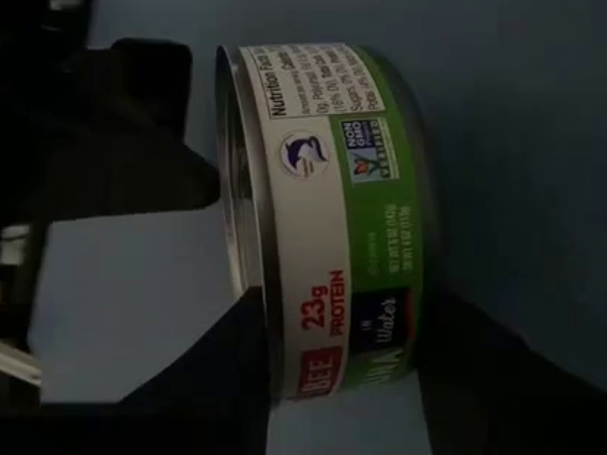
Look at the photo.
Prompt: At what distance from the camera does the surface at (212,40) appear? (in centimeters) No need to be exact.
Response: It's 27 cm away.

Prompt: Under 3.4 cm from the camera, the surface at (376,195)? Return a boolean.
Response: false

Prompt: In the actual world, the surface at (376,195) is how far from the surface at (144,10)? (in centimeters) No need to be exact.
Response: I get 36 cm.

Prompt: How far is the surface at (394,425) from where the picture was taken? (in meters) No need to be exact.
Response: About 0.15 m from the camera.

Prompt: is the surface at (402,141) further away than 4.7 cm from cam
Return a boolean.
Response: true

